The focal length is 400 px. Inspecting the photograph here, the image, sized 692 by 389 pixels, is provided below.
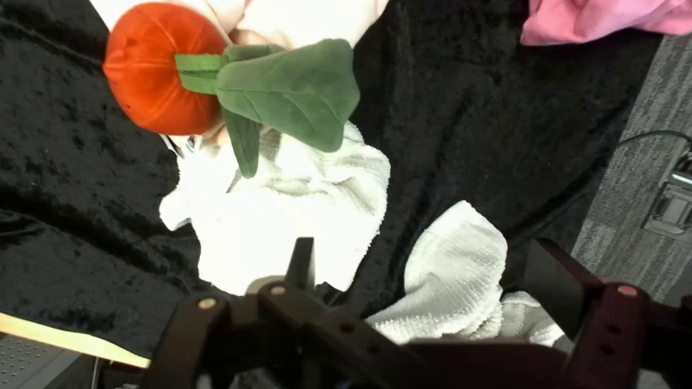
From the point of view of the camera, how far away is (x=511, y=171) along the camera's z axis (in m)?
0.346

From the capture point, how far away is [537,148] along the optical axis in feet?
1.115

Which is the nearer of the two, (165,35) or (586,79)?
(165,35)

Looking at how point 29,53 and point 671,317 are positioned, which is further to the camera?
point 29,53

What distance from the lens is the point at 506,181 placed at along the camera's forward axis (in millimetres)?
348

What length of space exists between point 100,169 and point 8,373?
114.6 cm

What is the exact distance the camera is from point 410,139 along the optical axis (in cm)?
34.4

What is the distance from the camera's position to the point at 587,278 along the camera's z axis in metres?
0.126

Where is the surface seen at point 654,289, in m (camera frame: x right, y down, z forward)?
(1.008, 0.304, 1.310)

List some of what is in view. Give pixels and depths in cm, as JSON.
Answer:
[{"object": "white towel", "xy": [281, 215], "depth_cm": 30.7}, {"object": "pink shirt", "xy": [611, 16], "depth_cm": 25.0}]

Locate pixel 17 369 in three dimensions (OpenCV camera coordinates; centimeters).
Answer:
(-93.5, 48.6, 112.0)

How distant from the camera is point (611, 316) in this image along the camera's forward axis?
95 millimetres

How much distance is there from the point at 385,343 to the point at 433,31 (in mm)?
293

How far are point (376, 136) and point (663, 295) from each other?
4.760 ft

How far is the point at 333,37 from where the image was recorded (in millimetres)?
284

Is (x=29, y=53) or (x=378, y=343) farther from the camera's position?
(x=29, y=53)

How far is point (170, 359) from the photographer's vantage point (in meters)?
0.087

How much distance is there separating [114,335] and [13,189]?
17.1 cm
